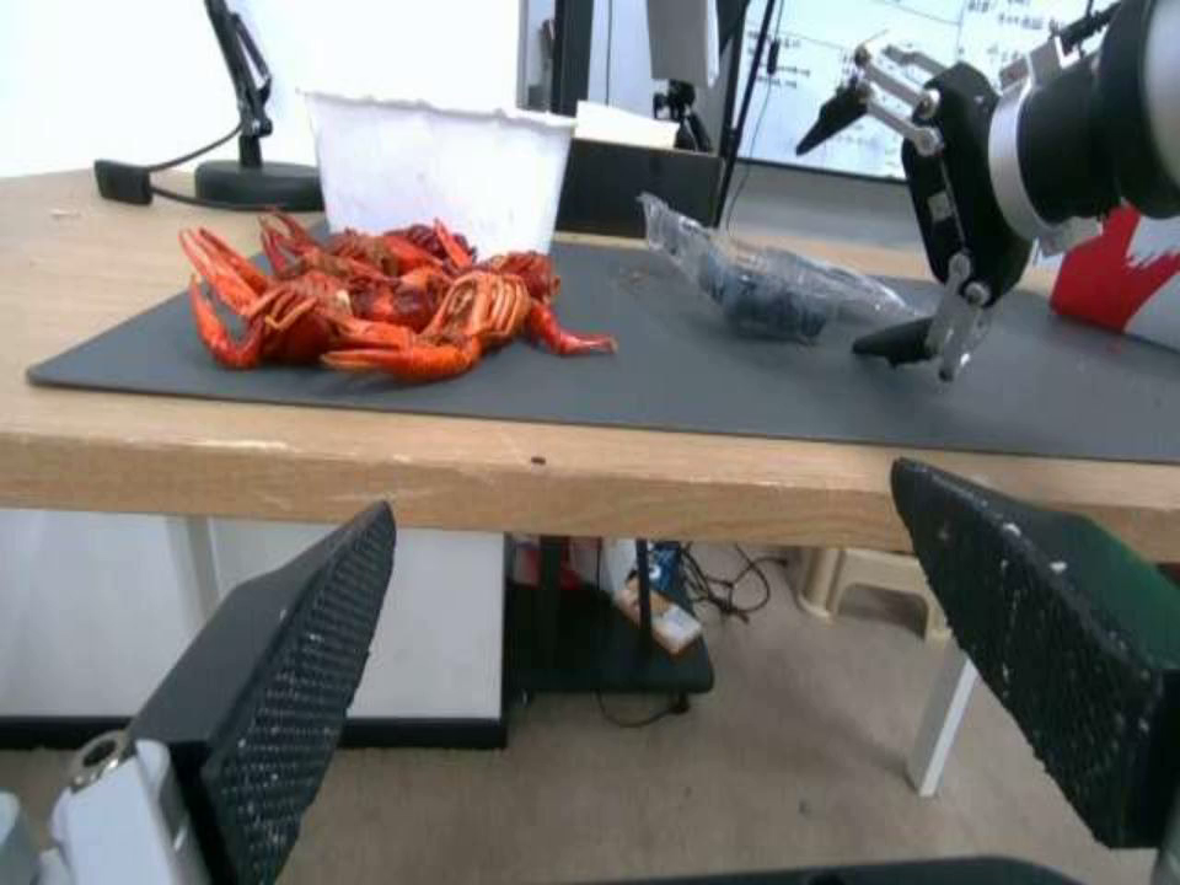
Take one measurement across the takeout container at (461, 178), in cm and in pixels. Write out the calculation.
Physical span ≈ 18.7 cm
Opposite edges: (318, 165), (560, 187)
Span in the image = √((560 - 318)² + (187 - 165)²) = 243 px
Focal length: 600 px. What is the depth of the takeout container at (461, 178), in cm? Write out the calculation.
Distance from the camera = focal length × physical span / span in the image = 600 × 18.7 / 243 = 46.2 cm
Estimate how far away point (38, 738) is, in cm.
103.2
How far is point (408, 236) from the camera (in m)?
0.411
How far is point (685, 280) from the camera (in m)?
0.515
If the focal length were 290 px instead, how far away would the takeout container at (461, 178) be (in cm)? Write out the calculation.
Distance from the camera = focal length × physical span / span in the image = 290 × 18.7 / 243 = 22.3 cm
